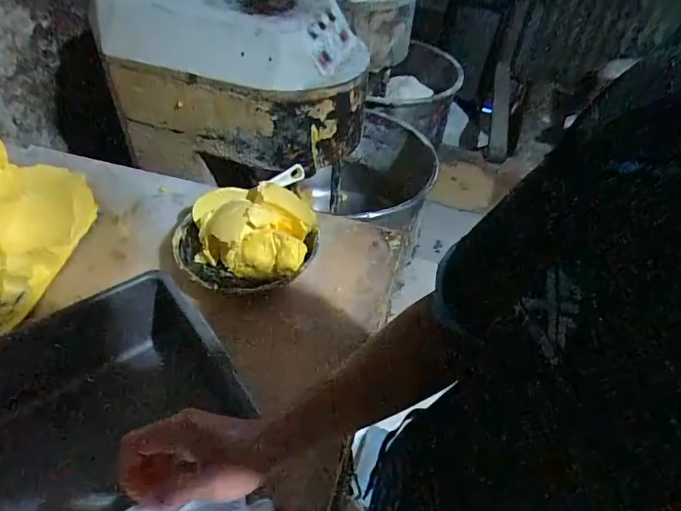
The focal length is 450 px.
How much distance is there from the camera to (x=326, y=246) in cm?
81.8

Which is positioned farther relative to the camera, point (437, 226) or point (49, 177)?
point (437, 226)

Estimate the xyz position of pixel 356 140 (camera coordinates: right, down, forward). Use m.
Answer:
(0.040, -0.293, 1.163)

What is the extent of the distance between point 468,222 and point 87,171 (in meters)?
1.607

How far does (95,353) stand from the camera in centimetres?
63.4

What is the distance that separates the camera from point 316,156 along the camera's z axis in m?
1.078

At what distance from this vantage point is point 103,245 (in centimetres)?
85.4

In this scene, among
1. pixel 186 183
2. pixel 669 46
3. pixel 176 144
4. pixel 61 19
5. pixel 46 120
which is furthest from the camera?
pixel 46 120

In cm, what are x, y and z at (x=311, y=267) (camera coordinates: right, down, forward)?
(-5.1, 2.0, 77.5)

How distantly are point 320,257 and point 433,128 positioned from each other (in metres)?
0.962

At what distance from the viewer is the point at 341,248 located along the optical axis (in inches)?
32.70

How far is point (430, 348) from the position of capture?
18.87 inches

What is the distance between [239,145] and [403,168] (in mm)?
706

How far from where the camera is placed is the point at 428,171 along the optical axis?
67.18 inches

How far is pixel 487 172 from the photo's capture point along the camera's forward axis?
2522 mm

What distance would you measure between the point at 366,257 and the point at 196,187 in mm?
429

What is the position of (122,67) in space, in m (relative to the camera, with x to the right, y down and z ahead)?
(-0.490, -0.424, 1.010)

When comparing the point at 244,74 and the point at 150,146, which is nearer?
the point at 244,74

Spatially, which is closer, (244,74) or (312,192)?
(244,74)

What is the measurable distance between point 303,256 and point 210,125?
46.2cm

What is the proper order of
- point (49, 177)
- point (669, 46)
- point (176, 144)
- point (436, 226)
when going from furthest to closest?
point (436, 226) > point (176, 144) > point (49, 177) > point (669, 46)

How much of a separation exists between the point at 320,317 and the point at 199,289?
0.196m

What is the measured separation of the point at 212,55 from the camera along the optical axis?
3.416ft
